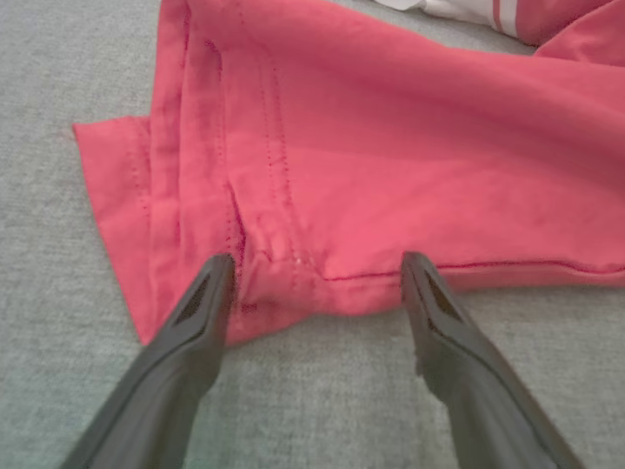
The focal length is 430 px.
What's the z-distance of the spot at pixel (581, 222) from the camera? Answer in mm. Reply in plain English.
From where the picture was taken, the spot at pixel (581, 222) is about 130 millimetres away.

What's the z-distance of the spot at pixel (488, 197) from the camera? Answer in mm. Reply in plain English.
From where the picture was taken, the spot at pixel (488, 197) is about 129 millimetres away.

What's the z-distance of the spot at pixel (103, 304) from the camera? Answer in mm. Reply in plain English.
From where the picture was taken, the spot at pixel (103, 304) is about 102 millimetres away.

